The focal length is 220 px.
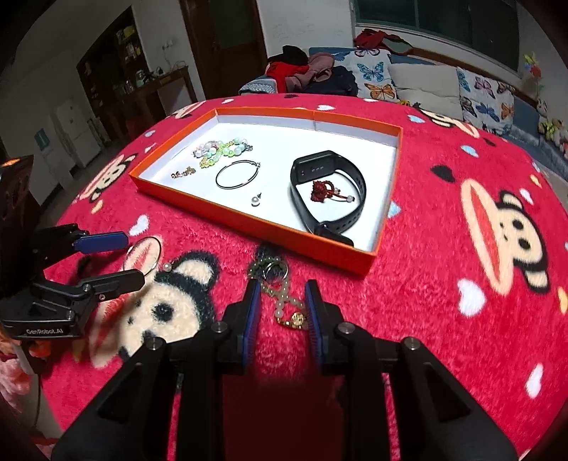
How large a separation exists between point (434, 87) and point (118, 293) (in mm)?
1856

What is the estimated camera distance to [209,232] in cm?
18.4

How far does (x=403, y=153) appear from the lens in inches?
8.97

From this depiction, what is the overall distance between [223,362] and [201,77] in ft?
8.84

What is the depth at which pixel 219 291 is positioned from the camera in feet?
0.48

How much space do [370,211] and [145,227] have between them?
0.740 feet

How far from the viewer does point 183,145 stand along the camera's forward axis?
293 mm

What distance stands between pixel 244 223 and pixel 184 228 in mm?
73

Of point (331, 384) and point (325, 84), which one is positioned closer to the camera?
point (331, 384)

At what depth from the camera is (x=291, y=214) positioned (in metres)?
0.18

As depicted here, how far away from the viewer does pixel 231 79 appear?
1.94m

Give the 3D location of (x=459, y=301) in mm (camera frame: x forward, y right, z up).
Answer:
(115, 128, -51)

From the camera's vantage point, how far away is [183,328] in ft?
0.42

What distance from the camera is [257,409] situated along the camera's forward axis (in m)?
0.09

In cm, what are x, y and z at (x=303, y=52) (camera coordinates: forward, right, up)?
(112.9, 13.0, 124.0)

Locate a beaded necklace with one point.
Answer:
(284, 301)

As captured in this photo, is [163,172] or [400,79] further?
[400,79]

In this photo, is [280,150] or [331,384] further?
[280,150]
